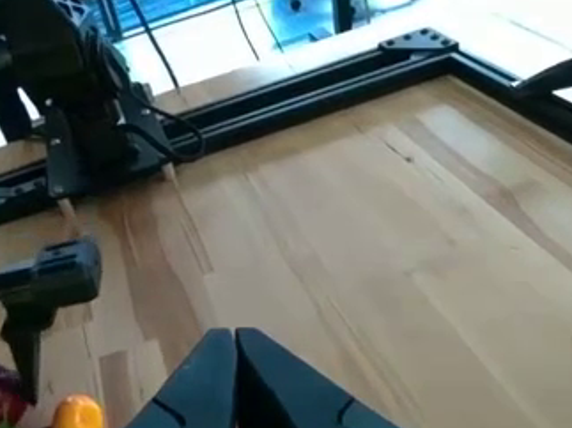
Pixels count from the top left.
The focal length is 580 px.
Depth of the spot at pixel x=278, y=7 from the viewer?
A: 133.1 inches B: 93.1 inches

A

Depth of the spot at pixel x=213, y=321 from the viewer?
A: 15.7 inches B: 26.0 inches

A

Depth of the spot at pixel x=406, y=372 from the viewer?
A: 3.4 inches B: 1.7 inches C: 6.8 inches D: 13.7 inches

D

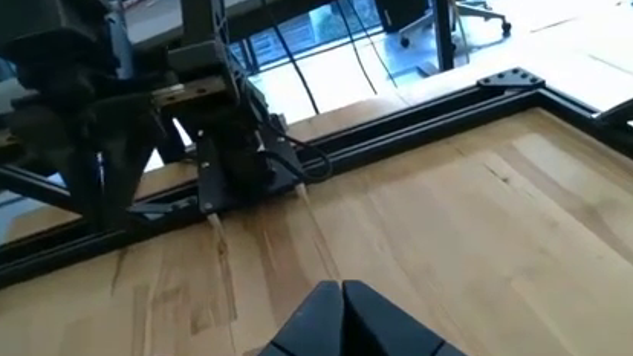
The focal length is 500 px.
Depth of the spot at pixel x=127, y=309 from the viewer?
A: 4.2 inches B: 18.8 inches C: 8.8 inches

B

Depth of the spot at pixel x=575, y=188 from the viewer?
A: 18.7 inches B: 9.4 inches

A

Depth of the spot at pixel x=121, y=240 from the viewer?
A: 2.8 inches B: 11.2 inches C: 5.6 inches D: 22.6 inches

D

